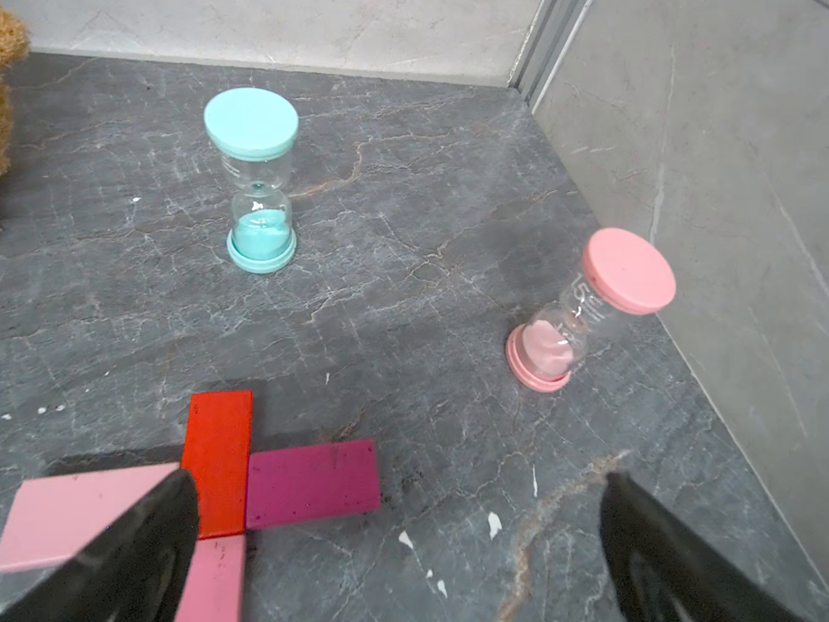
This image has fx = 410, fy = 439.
do i go right to grab the pink hourglass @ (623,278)? (yes/no)

yes

do i go right to grab the red block @ (217,438)? (yes/no)

no

do i go right to grab the pink foot block @ (307,483)? (yes/no)

no

how far ahead of the gripper tips is the red block @ (217,438) along its axis
Use m.

0.074

